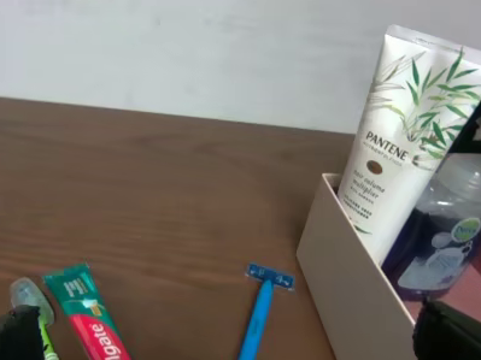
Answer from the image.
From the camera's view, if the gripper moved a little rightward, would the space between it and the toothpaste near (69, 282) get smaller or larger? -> larger
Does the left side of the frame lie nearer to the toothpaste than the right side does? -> yes
